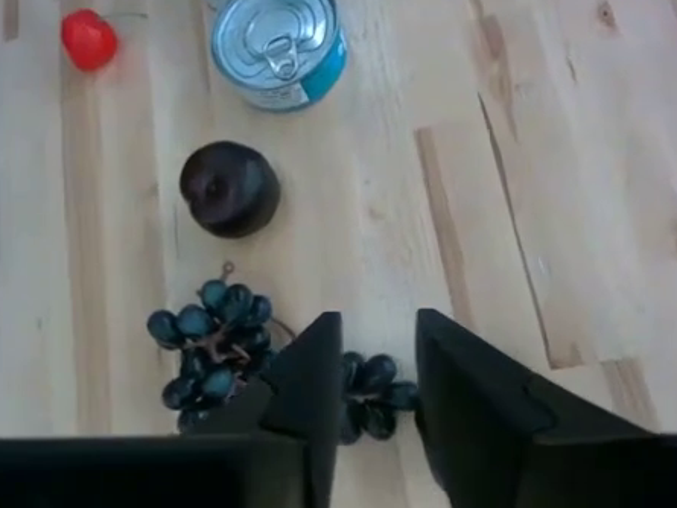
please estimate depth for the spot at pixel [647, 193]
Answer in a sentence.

The spot at pixel [647, 193] sits about 0.268m away.

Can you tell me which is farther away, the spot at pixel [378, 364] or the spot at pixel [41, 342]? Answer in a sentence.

That would be the spot at pixel [41, 342].

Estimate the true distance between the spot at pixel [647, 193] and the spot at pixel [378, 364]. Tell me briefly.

Roughly 0.174m.

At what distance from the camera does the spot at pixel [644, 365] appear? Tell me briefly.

Close to 0.251m.

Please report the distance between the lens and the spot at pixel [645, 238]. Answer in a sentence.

It's roughly 0.263m from the lens.

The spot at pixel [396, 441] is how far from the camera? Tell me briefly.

Roughly 0.271m.

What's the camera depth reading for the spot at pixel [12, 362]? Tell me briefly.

Roughly 0.340m.

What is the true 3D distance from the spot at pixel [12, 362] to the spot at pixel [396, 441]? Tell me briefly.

Roughly 0.267m.

